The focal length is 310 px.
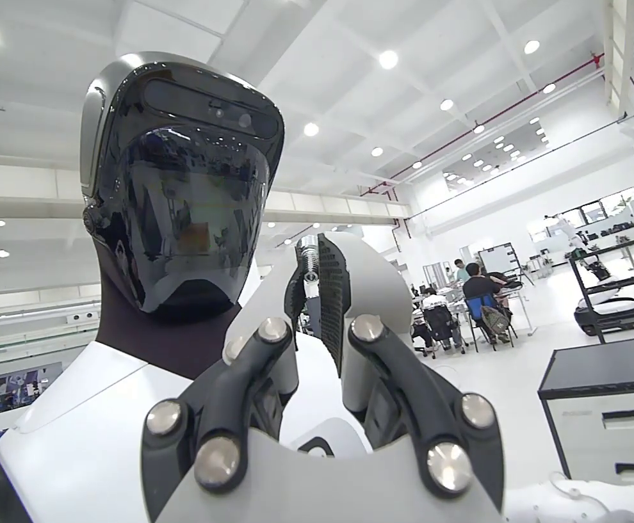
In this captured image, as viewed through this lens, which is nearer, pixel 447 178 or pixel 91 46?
pixel 91 46

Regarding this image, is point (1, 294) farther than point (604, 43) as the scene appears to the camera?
Yes

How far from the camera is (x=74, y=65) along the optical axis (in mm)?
3123

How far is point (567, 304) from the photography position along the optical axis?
4496 mm

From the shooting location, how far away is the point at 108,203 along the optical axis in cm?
25.1

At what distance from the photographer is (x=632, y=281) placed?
8.221 ft

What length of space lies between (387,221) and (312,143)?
2796 millimetres

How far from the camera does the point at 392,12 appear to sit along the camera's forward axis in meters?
3.388

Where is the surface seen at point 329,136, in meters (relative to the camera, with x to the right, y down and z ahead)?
(0.157, -2.137, 5.187)

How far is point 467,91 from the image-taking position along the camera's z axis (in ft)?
15.747

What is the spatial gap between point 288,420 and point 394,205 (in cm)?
750.9

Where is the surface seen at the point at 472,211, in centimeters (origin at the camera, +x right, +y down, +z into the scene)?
(334.5, -109.5, 648.7)

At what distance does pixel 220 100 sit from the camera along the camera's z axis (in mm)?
244

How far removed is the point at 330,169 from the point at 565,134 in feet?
15.214

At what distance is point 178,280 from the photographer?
277 mm

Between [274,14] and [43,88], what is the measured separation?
257.0 centimetres

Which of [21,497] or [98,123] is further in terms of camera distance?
[98,123]

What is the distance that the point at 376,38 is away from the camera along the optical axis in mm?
3656

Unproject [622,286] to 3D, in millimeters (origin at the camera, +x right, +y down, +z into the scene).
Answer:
(2841, 241, 2565)

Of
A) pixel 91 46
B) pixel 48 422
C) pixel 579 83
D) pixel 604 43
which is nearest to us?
pixel 48 422

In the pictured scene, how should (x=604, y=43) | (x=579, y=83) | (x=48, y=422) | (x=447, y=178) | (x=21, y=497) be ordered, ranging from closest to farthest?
1. (x=21, y=497)
2. (x=48, y=422)
3. (x=604, y=43)
4. (x=579, y=83)
5. (x=447, y=178)

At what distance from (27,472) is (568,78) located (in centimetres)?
751.4

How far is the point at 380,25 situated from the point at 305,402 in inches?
175.76
